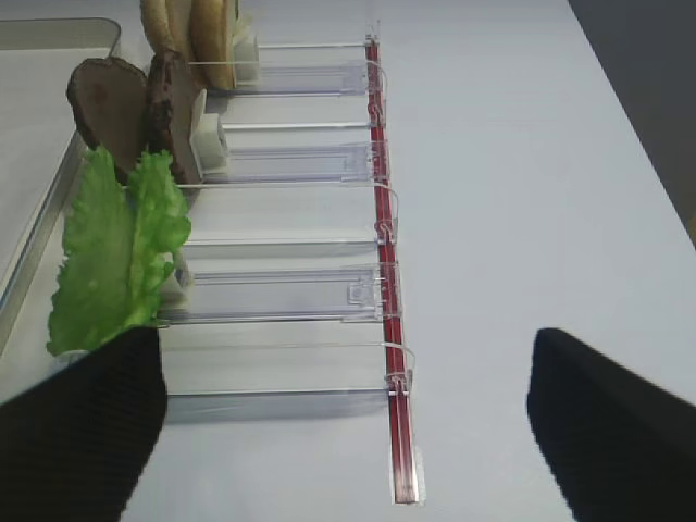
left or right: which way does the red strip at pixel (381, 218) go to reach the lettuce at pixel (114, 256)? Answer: Left
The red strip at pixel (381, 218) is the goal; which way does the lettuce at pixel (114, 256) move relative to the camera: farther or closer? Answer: Farther
